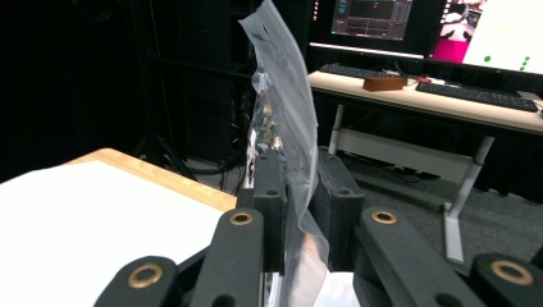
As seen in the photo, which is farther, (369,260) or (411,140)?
(411,140)

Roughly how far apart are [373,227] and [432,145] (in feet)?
6.783

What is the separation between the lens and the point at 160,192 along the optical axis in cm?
58.1

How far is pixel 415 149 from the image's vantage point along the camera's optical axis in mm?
1576

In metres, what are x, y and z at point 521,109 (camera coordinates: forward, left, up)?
(1.078, -0.978, 0.172)

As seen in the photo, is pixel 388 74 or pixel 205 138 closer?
pixel 388 74

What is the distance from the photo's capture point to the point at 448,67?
140.1 centimetres

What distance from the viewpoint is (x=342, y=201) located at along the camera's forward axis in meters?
0.075

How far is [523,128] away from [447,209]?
0.888 meters

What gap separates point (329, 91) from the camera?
1110mm

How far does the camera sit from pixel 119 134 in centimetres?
156.0

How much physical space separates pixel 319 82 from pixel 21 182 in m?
1.045

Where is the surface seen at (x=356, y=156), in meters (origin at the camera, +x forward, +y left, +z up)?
(2.121, -0.651, -0.026)

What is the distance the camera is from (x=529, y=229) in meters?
1.595

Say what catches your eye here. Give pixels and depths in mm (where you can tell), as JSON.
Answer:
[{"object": "desk", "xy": [448, 101], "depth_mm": 1107}, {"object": "bag", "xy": [282, 96]}]

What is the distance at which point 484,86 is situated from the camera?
4.503 feet

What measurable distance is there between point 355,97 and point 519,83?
969 millimetres

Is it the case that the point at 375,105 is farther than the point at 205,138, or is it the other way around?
the point at 205,138
